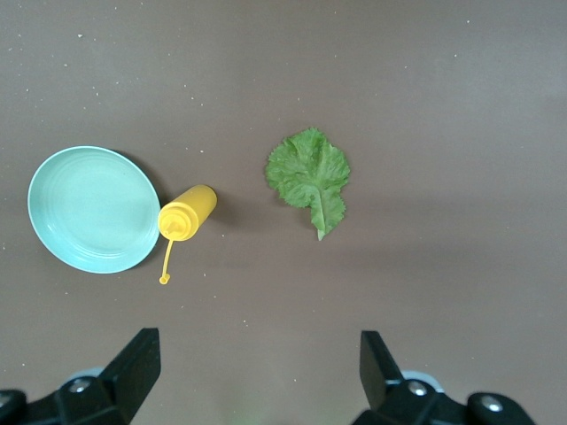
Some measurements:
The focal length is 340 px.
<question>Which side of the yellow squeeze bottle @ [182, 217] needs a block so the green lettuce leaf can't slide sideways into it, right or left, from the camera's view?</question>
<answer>right</answer>
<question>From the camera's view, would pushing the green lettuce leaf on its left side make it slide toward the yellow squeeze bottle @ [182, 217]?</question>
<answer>no</answer>
